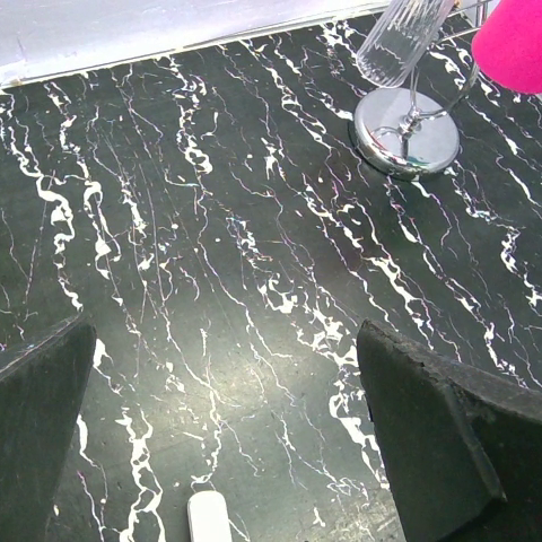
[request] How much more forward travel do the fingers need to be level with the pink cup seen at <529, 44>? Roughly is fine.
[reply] 27 cm
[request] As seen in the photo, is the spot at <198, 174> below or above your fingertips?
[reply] above
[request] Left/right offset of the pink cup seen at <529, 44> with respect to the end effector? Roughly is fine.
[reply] right 23 cm
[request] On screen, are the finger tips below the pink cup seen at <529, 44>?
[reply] yes
